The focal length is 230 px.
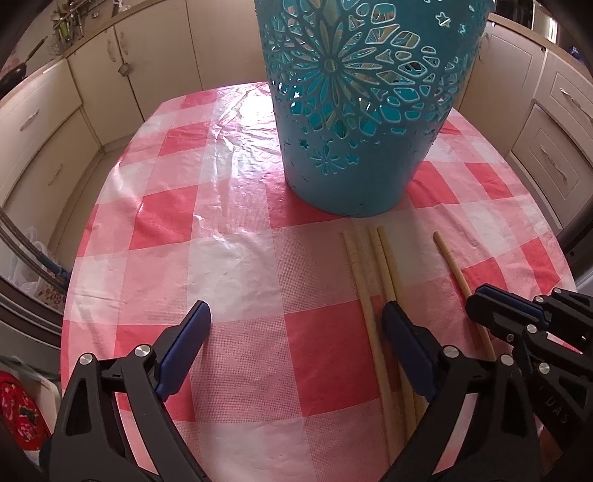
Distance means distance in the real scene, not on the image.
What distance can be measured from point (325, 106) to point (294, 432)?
0.152 m

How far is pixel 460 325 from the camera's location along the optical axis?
0.347 feet

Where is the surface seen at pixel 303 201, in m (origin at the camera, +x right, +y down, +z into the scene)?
(0.006, -0.028, 0.160)

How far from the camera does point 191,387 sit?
0.301ft

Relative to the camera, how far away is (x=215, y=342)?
10.7 cm

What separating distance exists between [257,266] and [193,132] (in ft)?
0.597

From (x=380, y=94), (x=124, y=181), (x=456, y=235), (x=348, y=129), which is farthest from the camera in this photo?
(x=124, y=181)

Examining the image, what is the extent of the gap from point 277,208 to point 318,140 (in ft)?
0.202

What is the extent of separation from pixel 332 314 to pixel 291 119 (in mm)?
106

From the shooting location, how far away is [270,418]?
0.085m

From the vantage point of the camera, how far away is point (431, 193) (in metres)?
0.165

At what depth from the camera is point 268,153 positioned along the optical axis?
0.629ft

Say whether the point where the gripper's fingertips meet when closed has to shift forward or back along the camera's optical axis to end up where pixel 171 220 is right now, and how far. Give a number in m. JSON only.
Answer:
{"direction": "forward", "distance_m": 0.020}

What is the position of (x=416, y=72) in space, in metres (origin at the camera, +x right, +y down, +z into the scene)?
(0.047, -0.065, 0.061)

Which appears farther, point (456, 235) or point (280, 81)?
point (456, 235)

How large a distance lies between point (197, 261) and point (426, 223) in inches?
6.35

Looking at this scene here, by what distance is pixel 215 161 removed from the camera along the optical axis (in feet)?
0.611

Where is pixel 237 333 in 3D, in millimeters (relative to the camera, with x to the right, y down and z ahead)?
(-30, 48, 110)

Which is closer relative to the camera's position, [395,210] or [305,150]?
[305,150]

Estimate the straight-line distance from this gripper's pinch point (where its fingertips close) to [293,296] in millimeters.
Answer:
10

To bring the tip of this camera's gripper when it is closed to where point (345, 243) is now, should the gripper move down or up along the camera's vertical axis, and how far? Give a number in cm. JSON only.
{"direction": "up", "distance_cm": 3.4}

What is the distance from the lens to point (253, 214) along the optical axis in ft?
0.503

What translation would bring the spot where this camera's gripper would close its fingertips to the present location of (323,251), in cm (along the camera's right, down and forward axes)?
(1.8, -2.9, 0.7)

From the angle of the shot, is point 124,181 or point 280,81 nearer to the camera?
point 280,81

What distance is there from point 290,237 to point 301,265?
21 millimetres

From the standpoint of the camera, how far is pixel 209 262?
133 mm

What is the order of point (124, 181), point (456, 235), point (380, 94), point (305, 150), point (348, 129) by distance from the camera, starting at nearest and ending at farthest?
point (380, 94) → point (348, 129) → point (305, 150) → point (456, 235) → point (124, 181)
